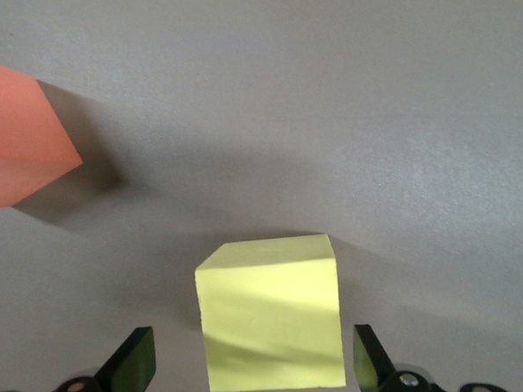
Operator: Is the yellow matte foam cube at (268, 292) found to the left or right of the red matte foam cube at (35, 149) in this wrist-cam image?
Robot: right
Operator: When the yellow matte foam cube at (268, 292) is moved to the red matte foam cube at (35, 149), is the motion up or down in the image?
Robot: up
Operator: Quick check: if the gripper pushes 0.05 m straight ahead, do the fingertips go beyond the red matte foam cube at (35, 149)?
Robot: yes
